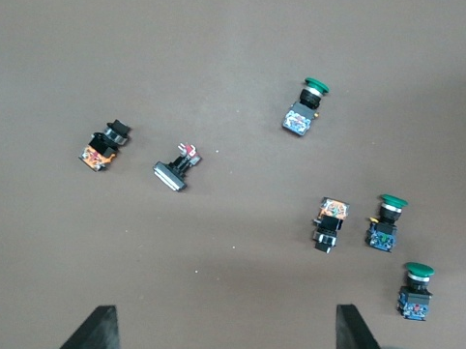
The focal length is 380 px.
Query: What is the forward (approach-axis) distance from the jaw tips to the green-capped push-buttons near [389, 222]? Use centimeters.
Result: 36.8
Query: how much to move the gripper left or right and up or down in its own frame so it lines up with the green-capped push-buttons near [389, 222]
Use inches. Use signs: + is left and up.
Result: -8.3, -1.6
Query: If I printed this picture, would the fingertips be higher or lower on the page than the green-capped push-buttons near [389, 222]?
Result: lower
